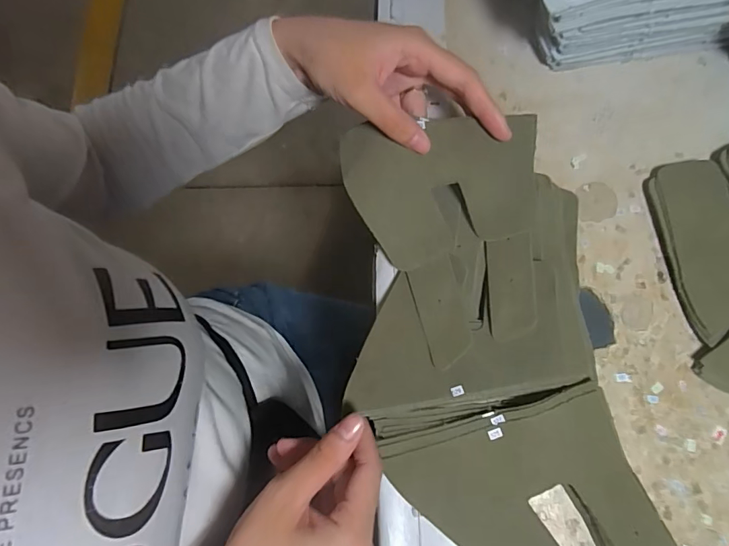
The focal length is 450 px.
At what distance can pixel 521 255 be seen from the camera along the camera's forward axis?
285 mm

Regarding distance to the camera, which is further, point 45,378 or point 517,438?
point 517,438

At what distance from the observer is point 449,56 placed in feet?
0.871

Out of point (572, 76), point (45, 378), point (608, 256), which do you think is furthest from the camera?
point (572, 76)

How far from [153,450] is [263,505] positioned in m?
0.066

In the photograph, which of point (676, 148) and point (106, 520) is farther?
point (676, 148)

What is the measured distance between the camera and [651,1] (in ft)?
0.900

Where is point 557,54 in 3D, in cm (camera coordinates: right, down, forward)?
(14.7, -16.6, 32.8)

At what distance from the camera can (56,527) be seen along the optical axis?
0.568ft

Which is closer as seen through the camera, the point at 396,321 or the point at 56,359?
the point at 56,359

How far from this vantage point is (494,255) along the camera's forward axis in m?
0.293

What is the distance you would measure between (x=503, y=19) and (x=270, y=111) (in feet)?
0.691

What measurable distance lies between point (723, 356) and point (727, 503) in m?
0.090

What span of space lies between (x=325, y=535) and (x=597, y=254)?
0.246 meters

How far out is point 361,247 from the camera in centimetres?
122.8

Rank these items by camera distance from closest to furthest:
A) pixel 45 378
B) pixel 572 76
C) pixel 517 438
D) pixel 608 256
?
1. pixel 45 378
2. pixel 517 438
3. pixel 608 256
4. pixel 572 76

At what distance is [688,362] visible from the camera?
280 mm

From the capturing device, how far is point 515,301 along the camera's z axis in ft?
0.921

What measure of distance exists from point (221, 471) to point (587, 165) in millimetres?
330

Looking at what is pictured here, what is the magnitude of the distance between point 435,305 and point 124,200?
268mm

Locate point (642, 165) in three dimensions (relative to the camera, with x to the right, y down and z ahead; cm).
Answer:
(20.9, -8.1, 31.8)

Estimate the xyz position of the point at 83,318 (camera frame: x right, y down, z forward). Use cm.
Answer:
(-11.1, 1.8, 19.3)

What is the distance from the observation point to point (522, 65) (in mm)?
355
